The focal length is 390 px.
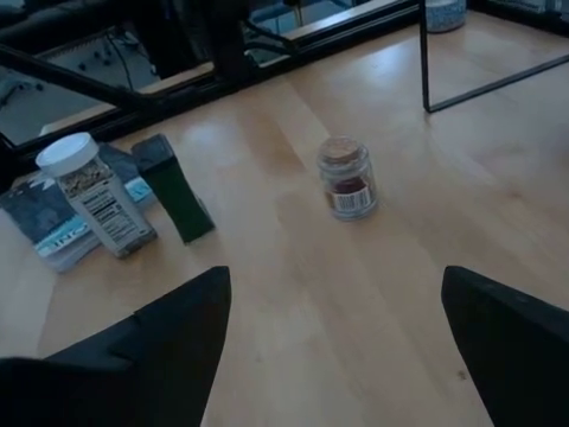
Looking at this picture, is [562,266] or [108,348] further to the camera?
[562,266]

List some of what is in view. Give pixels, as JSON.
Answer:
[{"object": "small glass jar", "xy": [345, 178]}]

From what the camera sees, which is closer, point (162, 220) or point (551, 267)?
point (551, 267)

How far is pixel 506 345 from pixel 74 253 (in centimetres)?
38.9

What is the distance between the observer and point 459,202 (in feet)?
0.964

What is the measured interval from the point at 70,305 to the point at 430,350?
29.4 centimetres

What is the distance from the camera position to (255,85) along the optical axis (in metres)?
0.580

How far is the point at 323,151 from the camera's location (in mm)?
292

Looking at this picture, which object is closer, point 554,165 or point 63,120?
point 554,165

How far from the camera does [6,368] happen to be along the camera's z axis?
0.122 ft

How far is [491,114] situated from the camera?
1.192 feet

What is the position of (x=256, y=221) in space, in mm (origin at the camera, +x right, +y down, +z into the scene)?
(-25, 7, 347)

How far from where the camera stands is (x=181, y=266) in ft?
1.088

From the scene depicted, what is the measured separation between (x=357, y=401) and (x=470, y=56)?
1.416 feet

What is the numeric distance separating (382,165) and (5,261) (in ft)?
1.330

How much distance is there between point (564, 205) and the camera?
0.860 ft

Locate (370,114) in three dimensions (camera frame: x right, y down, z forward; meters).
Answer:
(0.097, -0.111, 0.426)

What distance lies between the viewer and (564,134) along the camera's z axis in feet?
1.033
